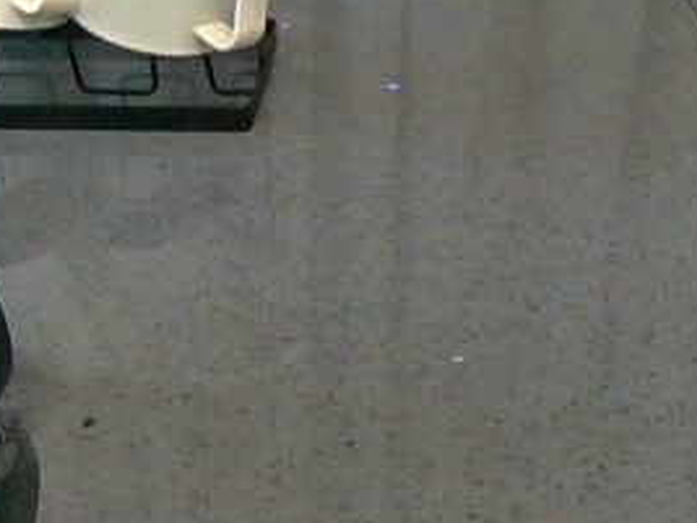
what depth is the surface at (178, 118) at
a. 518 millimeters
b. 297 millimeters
a

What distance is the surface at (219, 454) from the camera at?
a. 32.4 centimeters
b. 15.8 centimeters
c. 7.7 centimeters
a

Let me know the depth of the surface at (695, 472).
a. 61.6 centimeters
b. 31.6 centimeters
b

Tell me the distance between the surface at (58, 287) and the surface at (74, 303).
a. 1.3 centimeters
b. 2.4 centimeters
a

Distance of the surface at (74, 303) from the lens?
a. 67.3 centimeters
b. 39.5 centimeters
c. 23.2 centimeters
b

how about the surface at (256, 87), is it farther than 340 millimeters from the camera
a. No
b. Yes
b

